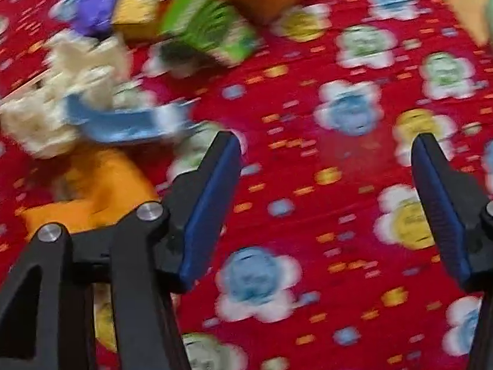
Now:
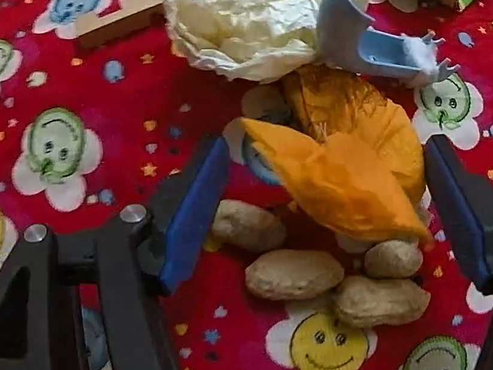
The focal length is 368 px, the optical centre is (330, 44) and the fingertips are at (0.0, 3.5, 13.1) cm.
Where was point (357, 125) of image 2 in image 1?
[96, 189]
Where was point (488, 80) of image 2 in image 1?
[252, 126]
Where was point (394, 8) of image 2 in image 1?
[171, 77]
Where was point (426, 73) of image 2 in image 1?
[167, 133]
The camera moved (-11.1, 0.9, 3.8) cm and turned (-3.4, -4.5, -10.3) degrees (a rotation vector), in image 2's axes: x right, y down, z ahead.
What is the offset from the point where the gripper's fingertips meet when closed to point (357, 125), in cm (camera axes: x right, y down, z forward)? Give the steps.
Match in image 1: (96, 189)
Lens distortion: too large to triangulate
Depth ≈ 11.2 cm
Right of the camera = (x - centre x) · depth / focal length = (357 - 330) · 11.2 / 368 = 0.8 cm
Down from the camera = (y - centre y) · depth / focal length = (125 - 44) · 11.2 / 368 = 2.5 cm
From the fingertips = (right, down, depth) - fingertips = (0.8, 2.5, 11.2) - (0.0, 3.5, 13.1) = (0.8, -1.0, -1.9) cm
Between the fingers? maybe
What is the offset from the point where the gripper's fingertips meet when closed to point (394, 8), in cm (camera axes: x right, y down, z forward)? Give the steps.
Match in image 1: (171, 77)
Lens distortion: too large to triangulate
Depth ≈ 17.7 cm
Right of the camera = (x - centre x) · depth / focal length = (394 - 330) · 17.7 / 368 = 3.1 cm
Down from the camera = (y - centre y) · depth / focal length = (8 - 44) · 17.7 / 368 = -1.7 cm
From the fingertips = (right, down, depth) - fingertips = (3.1, -1.7, 17.7) - (0.0, 3.5, 13.1) = (3.1, -5.2, 4.6) cm
Between the fingers? no
